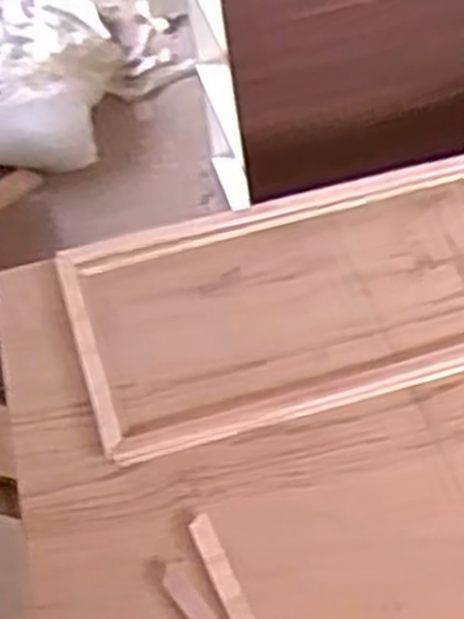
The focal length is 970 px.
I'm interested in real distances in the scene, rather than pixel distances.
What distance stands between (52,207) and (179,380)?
1.357 metres

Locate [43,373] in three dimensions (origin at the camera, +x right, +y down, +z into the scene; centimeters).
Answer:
(-20.6, 7.2, 109.9)

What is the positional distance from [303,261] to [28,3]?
64.35 inches

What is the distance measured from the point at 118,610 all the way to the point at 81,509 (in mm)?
126

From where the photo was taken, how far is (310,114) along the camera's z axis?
1830 millimetres

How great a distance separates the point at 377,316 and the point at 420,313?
0.163 feet

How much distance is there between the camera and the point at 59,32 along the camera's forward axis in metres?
2.596

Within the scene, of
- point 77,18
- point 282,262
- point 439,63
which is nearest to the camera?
point 282,262

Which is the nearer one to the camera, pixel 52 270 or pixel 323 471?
pixel 323 471

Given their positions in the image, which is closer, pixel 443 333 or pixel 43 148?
pixel 443 333

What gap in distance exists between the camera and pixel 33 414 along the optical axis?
1.066m

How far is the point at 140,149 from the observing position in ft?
8.185

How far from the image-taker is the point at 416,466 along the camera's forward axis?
0.979m

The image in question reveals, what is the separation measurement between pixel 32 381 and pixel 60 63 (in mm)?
1603

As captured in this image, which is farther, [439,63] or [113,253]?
[439,63]

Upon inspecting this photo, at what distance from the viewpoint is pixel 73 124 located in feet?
7.788

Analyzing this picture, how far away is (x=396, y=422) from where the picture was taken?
1010 mm

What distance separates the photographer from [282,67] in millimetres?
1784

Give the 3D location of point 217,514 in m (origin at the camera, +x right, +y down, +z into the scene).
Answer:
(-0.015, 0.201, 0.945)

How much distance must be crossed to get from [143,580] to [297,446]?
0.213 meters

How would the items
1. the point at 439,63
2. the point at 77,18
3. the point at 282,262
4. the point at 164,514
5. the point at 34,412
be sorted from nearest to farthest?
1. the point at 164,514
2. the point at 34,412
3. the point at 282,262
4. the point at 439,63
5. the point at 77,18

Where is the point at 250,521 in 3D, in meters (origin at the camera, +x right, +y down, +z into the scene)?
(0.017, 0.207, 0.941)

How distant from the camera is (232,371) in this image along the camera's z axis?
1074mm
